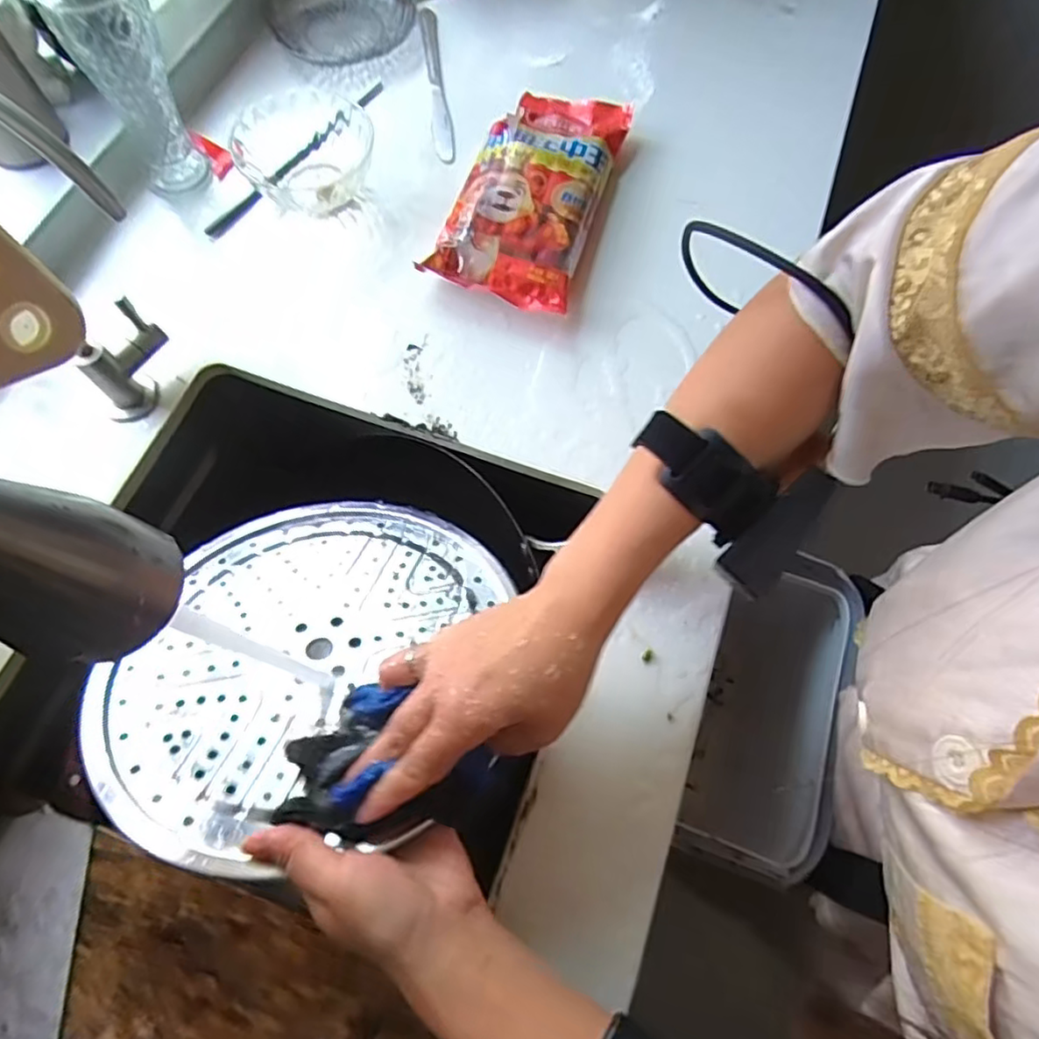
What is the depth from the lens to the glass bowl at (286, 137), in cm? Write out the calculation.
Edges: (230, 150), (372, 150)
True size parallel to the image plane ≈ 12.4 cm
Size in pixels = 372 - 230 = 142 px
Focal length ≈ 640 px
Depth = focal length * true size / size in pixels = 640 * 12.4 / 142 = 55.9 cm
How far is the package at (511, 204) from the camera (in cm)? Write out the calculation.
Edges: (595, 100), (522, 310)
True size parallel to the image plane ≈ 19.5 cm
Size in pixels = sqrt((595 - 522)^2 + (310 - 100)^2) = 222 px
Depth = focal length * true size / size in pixels = 640 * 19.5 / 222 = 56.2 cm
